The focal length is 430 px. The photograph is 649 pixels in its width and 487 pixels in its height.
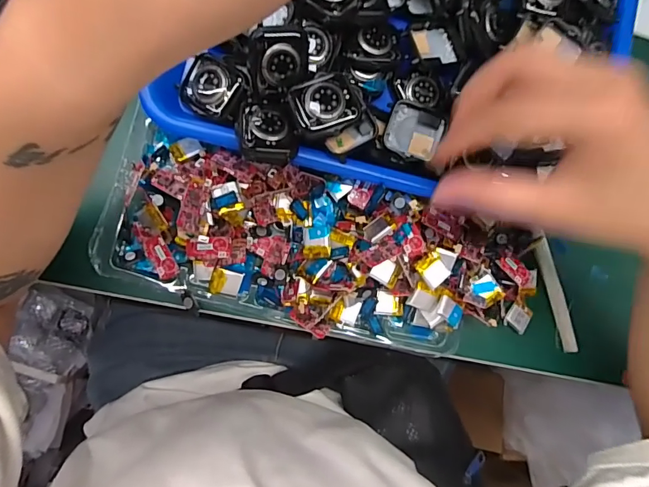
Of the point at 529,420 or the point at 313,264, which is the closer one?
the point at 313,264

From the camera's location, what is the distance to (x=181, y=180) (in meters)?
0.276

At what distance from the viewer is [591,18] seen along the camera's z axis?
1.034 feet

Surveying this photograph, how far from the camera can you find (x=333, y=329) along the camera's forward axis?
0.985 ft

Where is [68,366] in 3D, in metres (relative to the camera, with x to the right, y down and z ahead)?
(-0.464, 0.221, 0.764)

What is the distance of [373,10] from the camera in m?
0.289

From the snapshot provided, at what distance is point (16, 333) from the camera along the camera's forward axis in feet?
2.414

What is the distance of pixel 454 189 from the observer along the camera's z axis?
229 millimetres

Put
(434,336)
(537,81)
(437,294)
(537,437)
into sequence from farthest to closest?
1. (537,437)
2. (434,336)
3. (437,294)
4. (537,81)

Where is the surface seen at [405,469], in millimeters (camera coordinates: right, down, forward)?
(56, 156, 302)

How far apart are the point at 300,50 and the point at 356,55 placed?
43mm

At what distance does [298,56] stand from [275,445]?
0.249m

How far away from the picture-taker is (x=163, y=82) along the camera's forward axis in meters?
0.273

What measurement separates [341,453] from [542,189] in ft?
0.710

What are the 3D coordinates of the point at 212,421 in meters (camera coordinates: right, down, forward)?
(-0.079, 0.125, 0.301)

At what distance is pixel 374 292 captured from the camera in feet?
1.023

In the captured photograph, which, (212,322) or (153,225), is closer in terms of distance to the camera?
(153,225)

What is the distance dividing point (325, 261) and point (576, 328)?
8.33 inches

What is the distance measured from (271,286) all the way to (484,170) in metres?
0.157

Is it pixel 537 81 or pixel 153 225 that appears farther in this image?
pixel 153 225

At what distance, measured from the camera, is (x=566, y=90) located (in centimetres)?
19.6

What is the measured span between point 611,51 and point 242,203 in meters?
0.297

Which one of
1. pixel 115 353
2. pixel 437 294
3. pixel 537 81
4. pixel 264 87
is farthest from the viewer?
pixel 115 353
